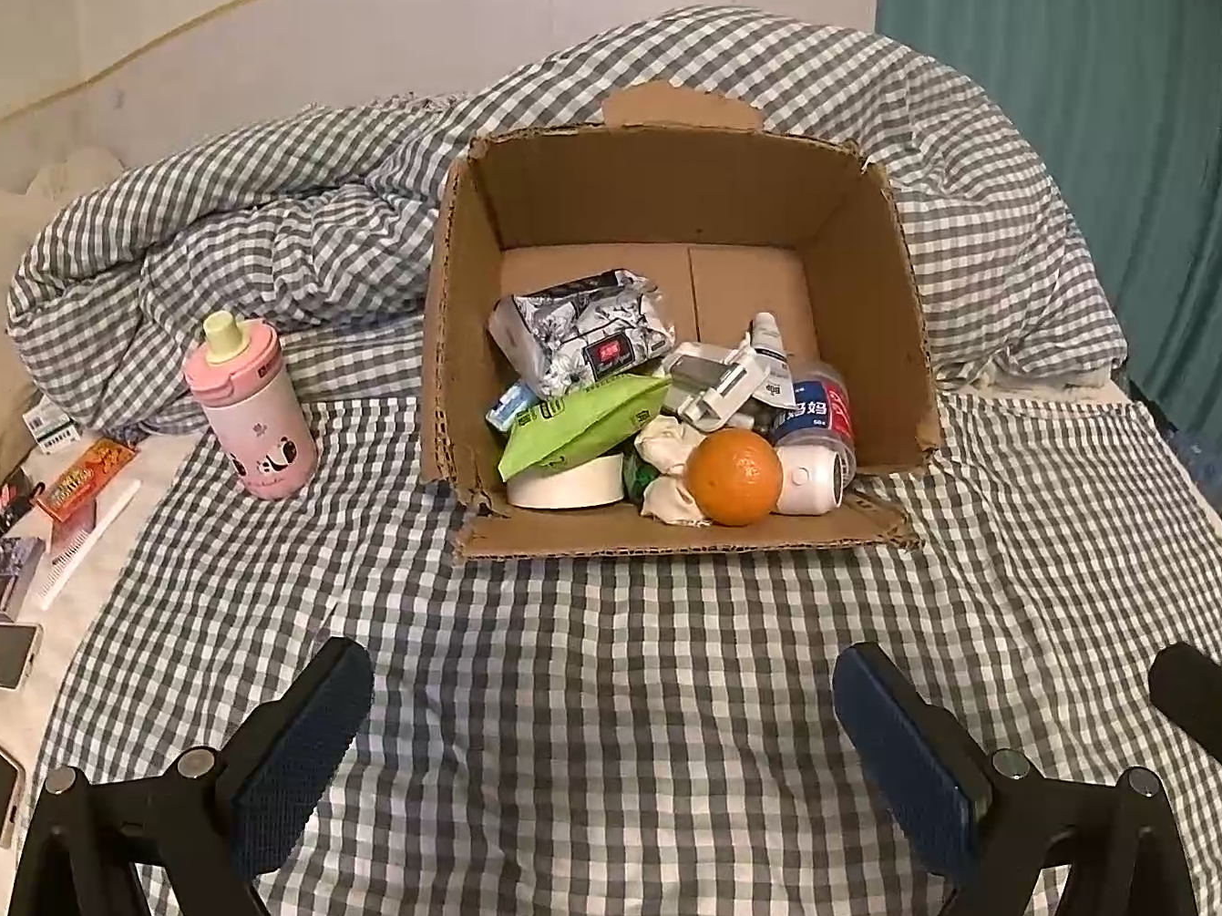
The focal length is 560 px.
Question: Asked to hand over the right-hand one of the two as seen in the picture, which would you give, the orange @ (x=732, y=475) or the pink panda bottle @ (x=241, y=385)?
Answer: The orange

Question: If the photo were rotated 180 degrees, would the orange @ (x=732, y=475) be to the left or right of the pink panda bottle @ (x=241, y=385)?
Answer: Left

